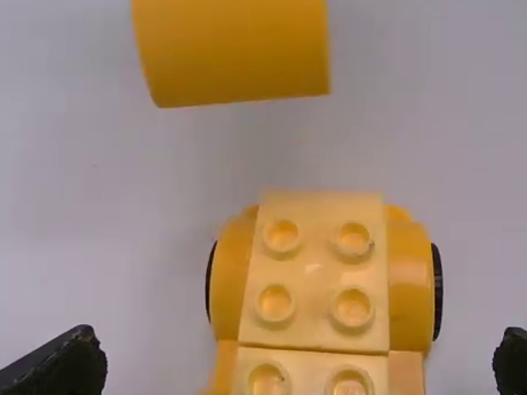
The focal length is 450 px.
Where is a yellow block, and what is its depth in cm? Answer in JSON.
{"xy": [230, 18], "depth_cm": 7.3}
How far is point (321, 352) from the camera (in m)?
0.092
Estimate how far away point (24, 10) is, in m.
0.249
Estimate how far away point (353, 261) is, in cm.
10.0
